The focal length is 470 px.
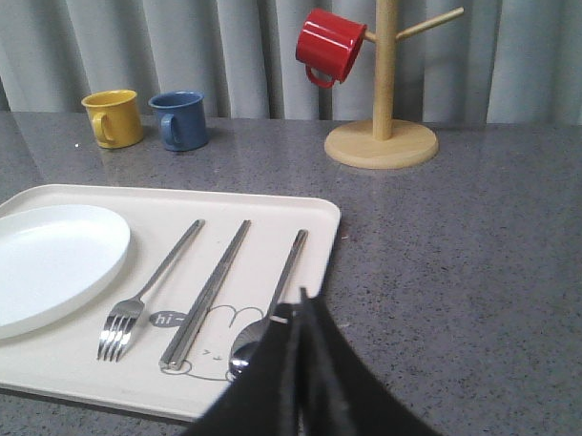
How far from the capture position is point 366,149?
597 millimetres

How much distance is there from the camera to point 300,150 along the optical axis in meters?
0.638

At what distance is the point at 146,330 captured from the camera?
361 mm

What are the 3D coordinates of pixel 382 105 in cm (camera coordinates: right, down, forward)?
(11.8, -14.5, 60.5)

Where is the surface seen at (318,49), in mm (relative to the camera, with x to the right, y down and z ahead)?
(33, -202, 559)

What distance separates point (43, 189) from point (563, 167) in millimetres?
608

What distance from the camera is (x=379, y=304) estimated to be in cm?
36.8

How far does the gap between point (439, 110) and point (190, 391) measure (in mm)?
547

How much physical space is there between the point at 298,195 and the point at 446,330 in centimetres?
24.1

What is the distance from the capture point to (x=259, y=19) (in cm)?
71.6

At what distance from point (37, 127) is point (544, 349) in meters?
0.788

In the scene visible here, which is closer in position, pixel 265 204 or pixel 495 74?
pixel 265 204

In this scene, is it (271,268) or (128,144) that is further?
(128,144)

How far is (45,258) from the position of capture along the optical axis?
44.6cm

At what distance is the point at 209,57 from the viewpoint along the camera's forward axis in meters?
0.763

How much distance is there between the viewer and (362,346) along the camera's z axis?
33.3 cm

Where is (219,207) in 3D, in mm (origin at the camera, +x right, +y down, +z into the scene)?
(-77, -11, 510)

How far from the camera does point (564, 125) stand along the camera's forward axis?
2.131 feet

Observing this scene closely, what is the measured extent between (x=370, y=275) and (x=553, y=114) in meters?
0.449

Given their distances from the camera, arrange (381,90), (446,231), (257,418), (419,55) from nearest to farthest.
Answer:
1. (257,418)
2. (446,231)
3. (381,90)
4. (419,55)

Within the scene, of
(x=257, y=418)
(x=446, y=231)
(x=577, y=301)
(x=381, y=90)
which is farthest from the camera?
(x=381, y=90)

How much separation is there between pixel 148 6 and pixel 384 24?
1.263 ft

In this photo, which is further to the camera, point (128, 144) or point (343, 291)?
point (128, 144)
